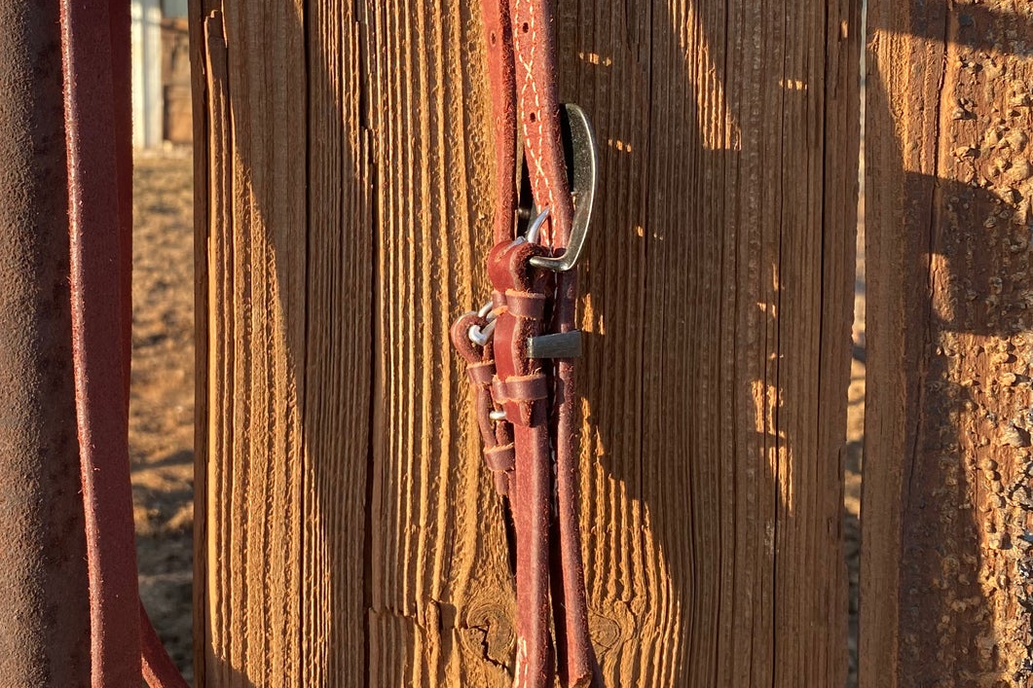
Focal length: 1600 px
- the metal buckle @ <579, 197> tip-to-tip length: 50 mm
